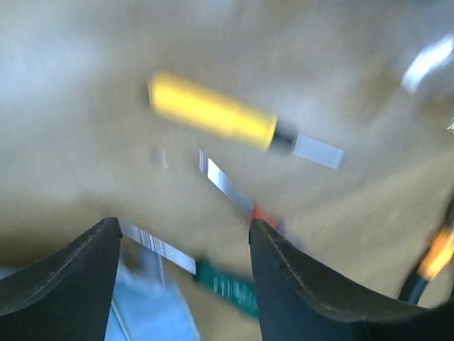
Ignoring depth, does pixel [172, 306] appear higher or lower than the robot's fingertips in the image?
lower
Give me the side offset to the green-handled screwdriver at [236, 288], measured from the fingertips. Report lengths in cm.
3.3 cm to the right
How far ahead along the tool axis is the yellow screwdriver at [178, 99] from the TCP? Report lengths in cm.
10.6 cm
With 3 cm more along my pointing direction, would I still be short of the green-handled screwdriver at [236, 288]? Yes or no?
yes
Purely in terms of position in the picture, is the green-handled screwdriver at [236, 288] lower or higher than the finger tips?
lower
